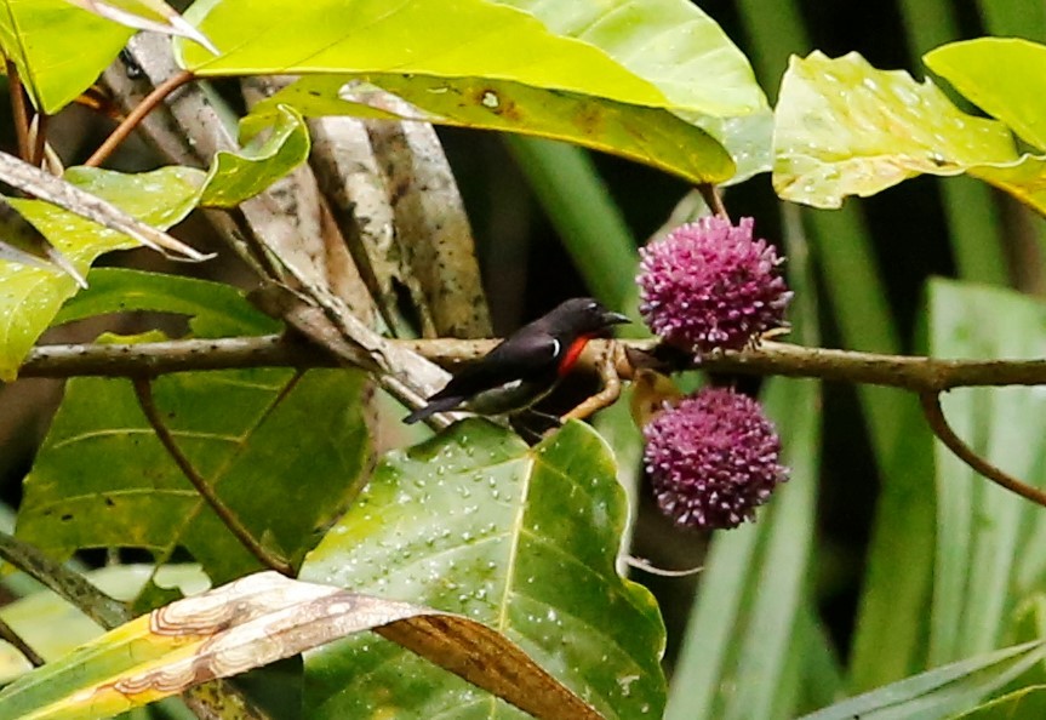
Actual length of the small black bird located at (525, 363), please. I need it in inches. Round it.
3 inches
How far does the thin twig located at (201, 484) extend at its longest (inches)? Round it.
4 inches
